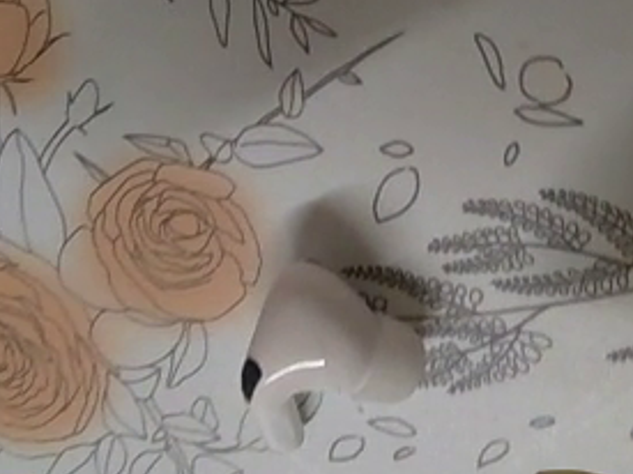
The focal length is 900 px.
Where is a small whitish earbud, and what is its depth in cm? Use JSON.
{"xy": [318, 348], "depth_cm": 11.0}
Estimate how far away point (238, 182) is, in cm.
12.2
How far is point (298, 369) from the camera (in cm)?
11.1
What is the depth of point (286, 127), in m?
0.117
